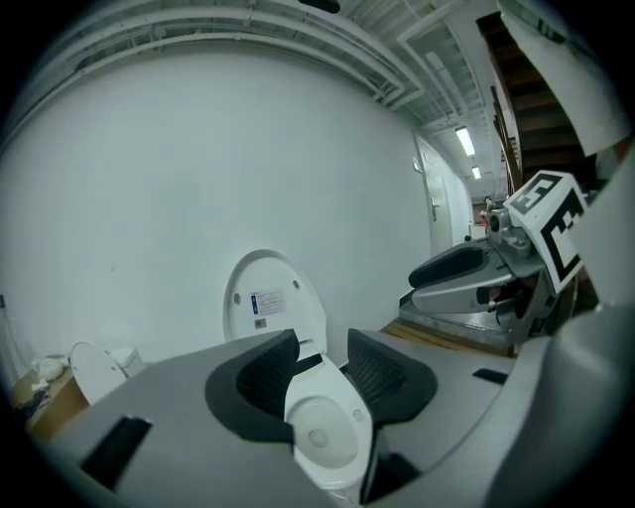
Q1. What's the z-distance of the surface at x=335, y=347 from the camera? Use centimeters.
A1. 93.1

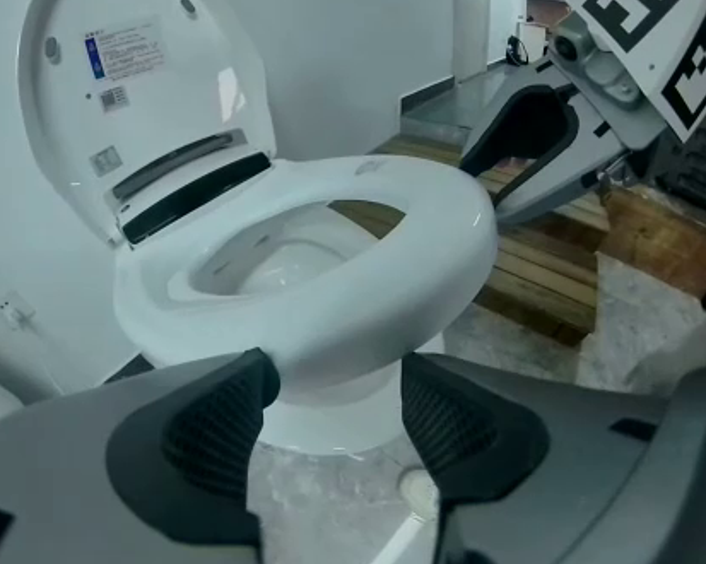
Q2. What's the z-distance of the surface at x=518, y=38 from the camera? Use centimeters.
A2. 265.8

